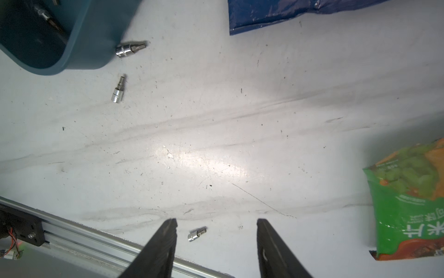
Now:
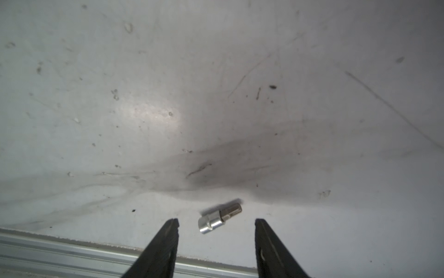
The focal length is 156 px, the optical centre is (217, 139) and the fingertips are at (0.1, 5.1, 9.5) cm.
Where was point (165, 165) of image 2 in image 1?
[176, 208]
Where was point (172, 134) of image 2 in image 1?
[179, 196]
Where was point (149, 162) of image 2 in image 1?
[170, 206]
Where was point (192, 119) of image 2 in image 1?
[186, 192]
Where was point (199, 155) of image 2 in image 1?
[188, 205]
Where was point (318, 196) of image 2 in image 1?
[238, 228]
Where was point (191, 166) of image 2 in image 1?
[185, 209]
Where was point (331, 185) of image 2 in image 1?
[242, 223]
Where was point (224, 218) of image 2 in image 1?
[198, 234]
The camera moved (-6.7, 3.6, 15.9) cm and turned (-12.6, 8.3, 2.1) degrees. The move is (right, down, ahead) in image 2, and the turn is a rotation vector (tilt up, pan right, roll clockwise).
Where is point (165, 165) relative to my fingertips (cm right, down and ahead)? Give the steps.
Same point in image 1: (176, 208)
Lens distortion: small
With the camera's turn undone = (176, 208) rotated by (12.6, -8.3, -2.1) degrees = (156, 174)
Parallax in x = 156 - 165 = -9 px, too small to triangulate
Estimated depth ≈ 9.6 cm
Right of the camera = (x - centre x) * depth / focal length = (165 - 217) * 9.6 / 156 = -3.2 cm
Down from the camera = (y - centre y) * depth / focal length = (165 - 139) * 9.6 / 156 = 1.6 cm
Offset = (right, down, depth) - fingertips = (-3.2, 1.6, 9.6) - (0.1, 5.1, 9.5) = (-3.3, -3.5, 0.1) cm
Between the fingers? no
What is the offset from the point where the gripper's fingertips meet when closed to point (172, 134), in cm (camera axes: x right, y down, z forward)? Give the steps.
Same point in image 1: (179, 196)
Lens distortion: small, but non-square pixels can throw off triangulation
Estimated depth ≈ 8.6 cm
Right of the camera = (x - centre x) * depth / focal length = (172 - 217) * 8.6 / 156 = -2.5 cm
Down from the camera = (y - centre y) * depth / focal length = (134 - 139) * 8.6 / 156 = -0.3 cm
Offset = (right, down, depth) - fingertips = (-2.5, -0.3, 8.6) - (0.1, 5.1, 9.5) = (-2.6, -5.4, -0.9) cm
Between the fingers? no
